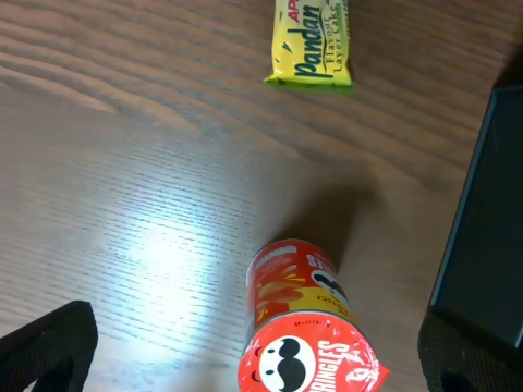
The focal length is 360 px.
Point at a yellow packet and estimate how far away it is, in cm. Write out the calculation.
Location: (312, 23)
Edges: (272, 44), (348, 44)
Size in pixels = 348 - 272 = 76 px
Actual size ≈ 4.7 cm
Depth = focal length · actual size / size in pixels = 360 · 4.7 / 76 = 22.3 cm
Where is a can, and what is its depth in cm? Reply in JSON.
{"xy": [309, 354], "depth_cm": 17.7}
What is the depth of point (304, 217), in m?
0.261
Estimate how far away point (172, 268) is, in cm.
27.3
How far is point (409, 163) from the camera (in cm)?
25.0
